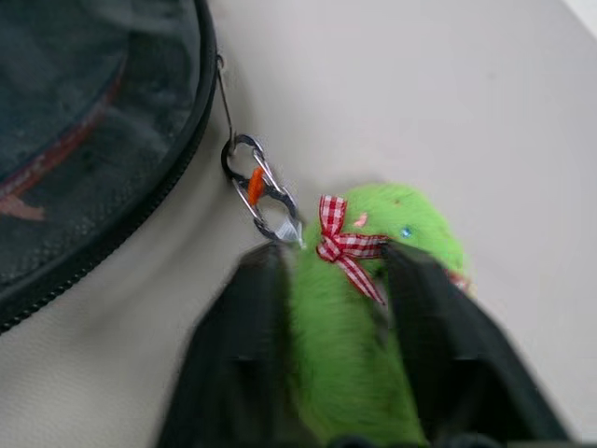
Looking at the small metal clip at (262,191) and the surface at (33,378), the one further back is the small metal clip at (262,191).
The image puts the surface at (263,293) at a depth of 0.074 m.
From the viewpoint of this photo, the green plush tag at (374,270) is 0.100 m away.
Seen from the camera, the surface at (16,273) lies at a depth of 0.082 m.
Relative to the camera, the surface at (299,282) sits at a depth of 0.097 m.
